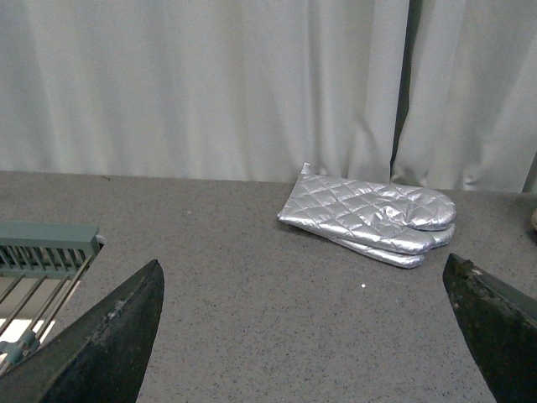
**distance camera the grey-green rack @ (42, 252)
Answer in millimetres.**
Roughly 489 mm.

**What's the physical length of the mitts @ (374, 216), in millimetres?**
Roughly 255 mm.

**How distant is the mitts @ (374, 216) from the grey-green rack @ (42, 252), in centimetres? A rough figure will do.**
Roughly 50 cm.

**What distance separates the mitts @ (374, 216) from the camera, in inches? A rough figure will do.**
Roughly 20 in.

